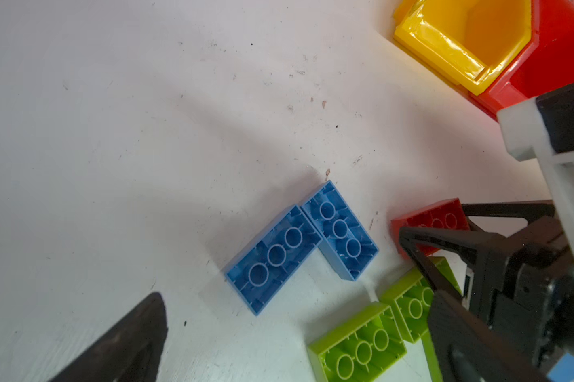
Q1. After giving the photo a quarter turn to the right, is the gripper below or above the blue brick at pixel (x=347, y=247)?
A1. above

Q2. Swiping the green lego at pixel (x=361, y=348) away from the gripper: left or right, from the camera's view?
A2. right

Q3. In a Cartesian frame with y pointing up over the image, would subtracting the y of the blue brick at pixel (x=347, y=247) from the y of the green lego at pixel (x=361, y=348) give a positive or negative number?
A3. negative

